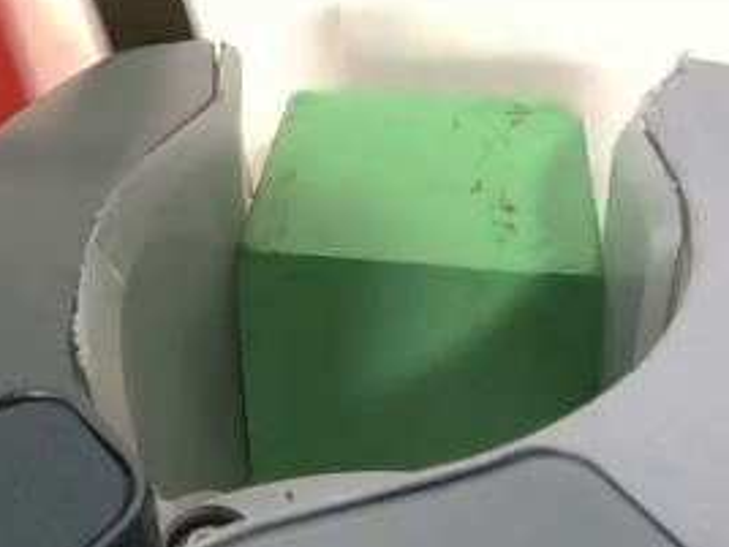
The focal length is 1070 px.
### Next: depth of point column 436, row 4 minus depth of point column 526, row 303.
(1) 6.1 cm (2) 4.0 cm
1

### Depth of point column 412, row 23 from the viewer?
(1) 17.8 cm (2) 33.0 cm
1

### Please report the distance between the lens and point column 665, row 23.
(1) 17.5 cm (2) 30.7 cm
1

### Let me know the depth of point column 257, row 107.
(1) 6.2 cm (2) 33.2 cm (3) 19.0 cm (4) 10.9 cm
3

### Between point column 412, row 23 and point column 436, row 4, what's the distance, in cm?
0.5 cm

